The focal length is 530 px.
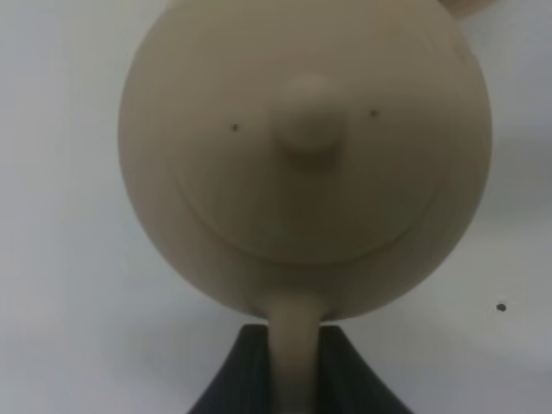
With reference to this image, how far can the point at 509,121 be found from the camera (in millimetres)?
168

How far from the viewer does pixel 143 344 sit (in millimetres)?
219

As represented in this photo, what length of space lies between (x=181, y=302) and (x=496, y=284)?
11.7 cm

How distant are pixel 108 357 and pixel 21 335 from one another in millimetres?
46

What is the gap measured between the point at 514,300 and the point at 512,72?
73 millimetres

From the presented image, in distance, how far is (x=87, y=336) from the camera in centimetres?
22.8

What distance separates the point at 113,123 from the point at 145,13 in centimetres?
4.5

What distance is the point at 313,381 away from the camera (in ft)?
0.331

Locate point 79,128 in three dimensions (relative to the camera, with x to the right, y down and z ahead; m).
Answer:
(-0.083, -0.033, 0.224)

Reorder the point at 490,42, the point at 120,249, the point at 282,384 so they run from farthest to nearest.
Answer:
the point at 120,249
the point at 490,42
the point at 282,384

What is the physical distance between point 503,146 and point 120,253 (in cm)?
15.1

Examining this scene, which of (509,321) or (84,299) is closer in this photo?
(509,321)

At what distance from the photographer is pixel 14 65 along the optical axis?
234 millimetres

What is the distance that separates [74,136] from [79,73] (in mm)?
26

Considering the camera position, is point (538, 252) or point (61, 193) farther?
point (61, 193)

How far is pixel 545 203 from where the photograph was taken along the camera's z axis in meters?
0.167

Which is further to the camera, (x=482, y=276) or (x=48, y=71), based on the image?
(x=48, y=71)

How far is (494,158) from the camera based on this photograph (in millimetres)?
171

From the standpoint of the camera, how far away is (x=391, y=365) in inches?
7.39

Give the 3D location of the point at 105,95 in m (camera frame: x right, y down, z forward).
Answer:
(-0.070, -0.046, 0.218)

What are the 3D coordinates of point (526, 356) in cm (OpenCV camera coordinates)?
(8.1, 4.9, 17.3)

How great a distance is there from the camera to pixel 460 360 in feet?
0.591

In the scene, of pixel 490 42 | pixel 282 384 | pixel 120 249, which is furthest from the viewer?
pixel 120 249
